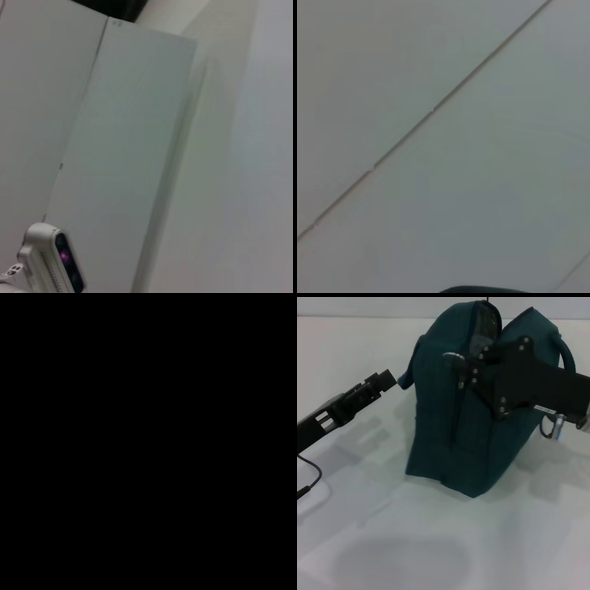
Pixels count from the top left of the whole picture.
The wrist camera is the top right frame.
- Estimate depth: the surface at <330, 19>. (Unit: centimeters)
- 40.6 centimeters
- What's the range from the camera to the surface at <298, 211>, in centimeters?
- 46.6 centimeters
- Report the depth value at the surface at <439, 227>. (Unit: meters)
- 0.561 meters
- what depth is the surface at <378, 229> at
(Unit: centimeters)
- 52.0 centimeters
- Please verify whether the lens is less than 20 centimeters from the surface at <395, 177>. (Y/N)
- N
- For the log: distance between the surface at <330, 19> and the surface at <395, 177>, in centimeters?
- 15.5 centimeters
